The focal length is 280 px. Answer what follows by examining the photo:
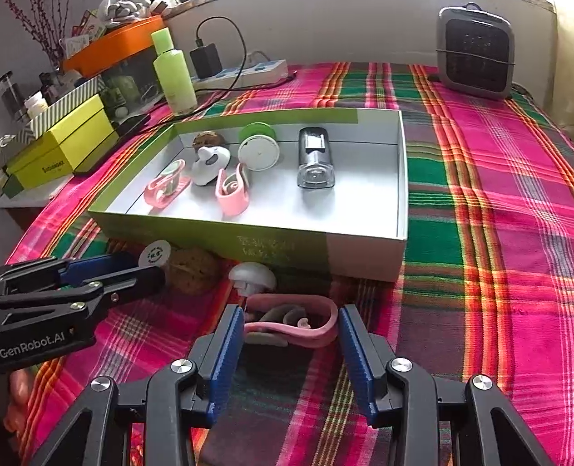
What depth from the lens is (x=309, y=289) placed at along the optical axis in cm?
15.1

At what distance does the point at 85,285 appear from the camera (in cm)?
11.4

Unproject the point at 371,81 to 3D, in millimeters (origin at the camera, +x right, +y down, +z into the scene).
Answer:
(126, -230, 365)

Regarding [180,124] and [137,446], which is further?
[180,124]

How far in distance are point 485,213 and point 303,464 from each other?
18.6cm

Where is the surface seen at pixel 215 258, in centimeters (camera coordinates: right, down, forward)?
(-4.5, 1.6, 17.3)

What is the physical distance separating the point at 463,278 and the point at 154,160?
0.290 meters

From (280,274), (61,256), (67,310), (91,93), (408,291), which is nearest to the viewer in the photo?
(67,310)

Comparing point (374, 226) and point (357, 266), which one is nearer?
point (357, 266)

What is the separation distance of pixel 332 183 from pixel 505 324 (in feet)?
0.490

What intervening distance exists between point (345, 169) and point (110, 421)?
214 millimetres

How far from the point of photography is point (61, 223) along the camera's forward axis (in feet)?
0.895

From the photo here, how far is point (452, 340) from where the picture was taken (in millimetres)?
113

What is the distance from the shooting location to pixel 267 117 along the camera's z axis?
0.814 feet

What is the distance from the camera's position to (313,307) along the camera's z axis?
0.131 m

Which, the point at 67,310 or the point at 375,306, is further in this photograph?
the point at 375,306

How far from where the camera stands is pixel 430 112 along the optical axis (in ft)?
0.892

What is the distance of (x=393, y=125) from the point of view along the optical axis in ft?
0.707

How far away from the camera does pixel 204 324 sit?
0.148 metres

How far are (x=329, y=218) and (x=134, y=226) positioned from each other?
0.139 meters

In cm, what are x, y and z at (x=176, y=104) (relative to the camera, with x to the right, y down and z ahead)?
(-17.9, -21.0, 39.5)

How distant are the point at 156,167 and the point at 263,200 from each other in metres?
0.142

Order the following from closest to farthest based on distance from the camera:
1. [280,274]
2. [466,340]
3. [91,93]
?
[466,340] < [280,274] < [91,93]
